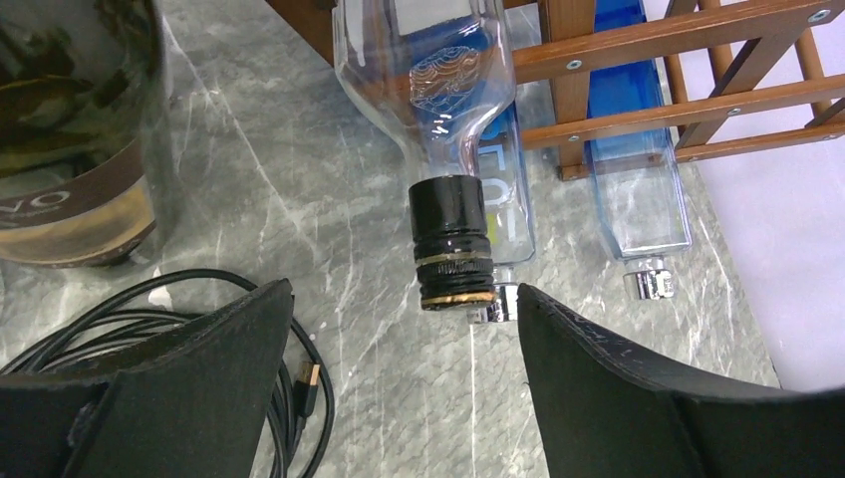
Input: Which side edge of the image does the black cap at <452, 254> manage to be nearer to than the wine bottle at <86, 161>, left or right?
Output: right
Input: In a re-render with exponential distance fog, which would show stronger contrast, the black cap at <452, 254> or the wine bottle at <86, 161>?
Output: the wine bottle
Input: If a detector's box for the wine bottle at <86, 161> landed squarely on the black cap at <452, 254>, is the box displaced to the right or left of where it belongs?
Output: right
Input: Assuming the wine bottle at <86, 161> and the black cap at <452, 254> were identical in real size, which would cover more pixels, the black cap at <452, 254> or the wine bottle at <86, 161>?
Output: the wine bottle
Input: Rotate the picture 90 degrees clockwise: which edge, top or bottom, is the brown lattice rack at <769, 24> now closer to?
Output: bottom
